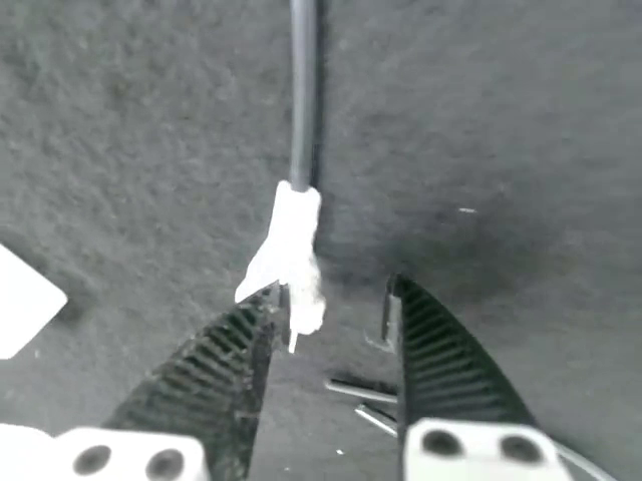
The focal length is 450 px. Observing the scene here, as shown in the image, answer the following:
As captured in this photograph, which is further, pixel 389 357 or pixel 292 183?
pixel 389 357

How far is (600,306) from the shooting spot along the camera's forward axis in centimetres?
12.0

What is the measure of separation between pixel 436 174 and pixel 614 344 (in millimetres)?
74

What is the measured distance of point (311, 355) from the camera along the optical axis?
154 mm

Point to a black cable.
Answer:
(303,90)

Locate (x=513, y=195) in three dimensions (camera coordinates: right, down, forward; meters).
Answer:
(0.046, -0.009, 0.106)

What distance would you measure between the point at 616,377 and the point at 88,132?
16.3 cm

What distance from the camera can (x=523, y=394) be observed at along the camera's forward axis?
0.482 ft

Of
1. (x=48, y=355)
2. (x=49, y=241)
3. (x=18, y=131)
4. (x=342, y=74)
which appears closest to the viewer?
(x=342, y=74)

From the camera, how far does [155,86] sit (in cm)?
10.5

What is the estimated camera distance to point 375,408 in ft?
0.547

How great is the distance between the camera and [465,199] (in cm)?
10.9

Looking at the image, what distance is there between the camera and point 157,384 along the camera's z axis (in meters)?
0.091

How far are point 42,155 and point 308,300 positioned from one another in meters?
0.082

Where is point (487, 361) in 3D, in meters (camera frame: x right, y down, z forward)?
(0.036, 0.027, 0.096)

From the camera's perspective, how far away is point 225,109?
106 millimetres

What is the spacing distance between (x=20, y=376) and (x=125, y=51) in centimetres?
16.5

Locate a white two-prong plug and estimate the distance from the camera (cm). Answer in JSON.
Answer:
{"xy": [289, 254], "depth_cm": 12.3}

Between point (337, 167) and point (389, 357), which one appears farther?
point (389, 357)
